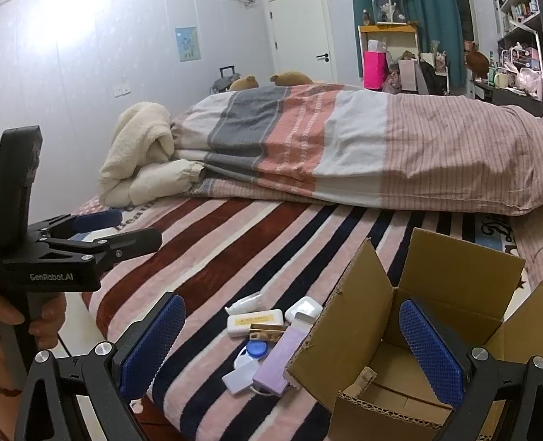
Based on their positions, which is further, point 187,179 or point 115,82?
point 115,82

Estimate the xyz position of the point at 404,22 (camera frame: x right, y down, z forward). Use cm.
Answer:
(125.1, -196.3, 168.7)

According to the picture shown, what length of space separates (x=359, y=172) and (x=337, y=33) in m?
2.889

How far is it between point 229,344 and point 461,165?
521 mm

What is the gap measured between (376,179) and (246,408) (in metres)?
0.482

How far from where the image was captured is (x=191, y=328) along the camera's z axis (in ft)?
1.208

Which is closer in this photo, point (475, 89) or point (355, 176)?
point (355, 176)

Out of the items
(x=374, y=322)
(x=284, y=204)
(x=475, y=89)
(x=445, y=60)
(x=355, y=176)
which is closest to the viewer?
(x=374, y=322)

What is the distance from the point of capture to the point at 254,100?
742mm

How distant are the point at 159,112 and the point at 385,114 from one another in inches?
29.78

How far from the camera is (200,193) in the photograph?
743 mm

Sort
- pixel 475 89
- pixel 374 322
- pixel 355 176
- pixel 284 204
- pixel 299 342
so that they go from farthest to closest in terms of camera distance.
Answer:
1. pixel 475 89
2. pixel 284 204
3. pixel 355 176
4. pixel 299 342
5. pixel 374 322

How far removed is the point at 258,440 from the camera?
0.213 meters

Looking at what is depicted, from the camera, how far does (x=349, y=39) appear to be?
2334mm

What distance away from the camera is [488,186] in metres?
0.361

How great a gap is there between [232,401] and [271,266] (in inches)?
10.18

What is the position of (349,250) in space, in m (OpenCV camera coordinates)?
(0.149, 0.058, 0.473)

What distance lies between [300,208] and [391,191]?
227 mm

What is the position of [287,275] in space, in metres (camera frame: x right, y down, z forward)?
(0.028, 0.096, 0.442)

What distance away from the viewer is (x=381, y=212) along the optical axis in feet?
1.847

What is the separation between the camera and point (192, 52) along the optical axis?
7.179ft

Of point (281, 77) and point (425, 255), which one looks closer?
point (425, 255)

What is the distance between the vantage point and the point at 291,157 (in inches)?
24.72
